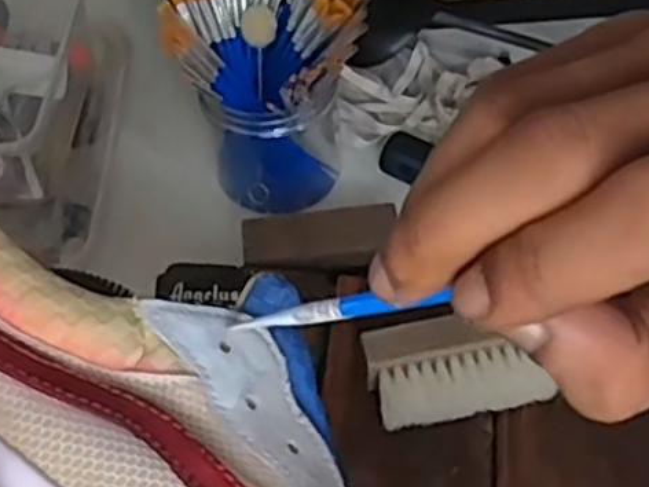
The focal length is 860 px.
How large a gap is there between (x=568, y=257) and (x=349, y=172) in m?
0.439

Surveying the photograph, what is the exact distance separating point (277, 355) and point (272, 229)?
0.276 m

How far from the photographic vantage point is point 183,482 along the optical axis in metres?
0.206

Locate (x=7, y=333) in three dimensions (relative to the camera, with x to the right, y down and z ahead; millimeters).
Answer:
(-81, 23, 215)

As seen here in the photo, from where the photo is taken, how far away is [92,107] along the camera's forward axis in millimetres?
606

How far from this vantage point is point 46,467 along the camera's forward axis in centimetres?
19.9

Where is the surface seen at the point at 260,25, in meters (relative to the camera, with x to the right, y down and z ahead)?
(-0.040, -0.134, 0.517)

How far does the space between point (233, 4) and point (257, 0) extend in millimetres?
16

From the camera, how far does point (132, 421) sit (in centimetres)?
21.0

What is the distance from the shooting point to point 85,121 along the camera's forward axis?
599mm

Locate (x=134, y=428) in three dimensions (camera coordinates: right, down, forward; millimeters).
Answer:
(-47, 45, 210)

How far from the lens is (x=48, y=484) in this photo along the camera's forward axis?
0.643 feet

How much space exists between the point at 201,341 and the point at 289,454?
0.126ft

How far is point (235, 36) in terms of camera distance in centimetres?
51.7

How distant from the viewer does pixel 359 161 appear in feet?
1.939

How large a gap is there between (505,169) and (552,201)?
10 mm

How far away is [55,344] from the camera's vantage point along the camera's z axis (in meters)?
0.218
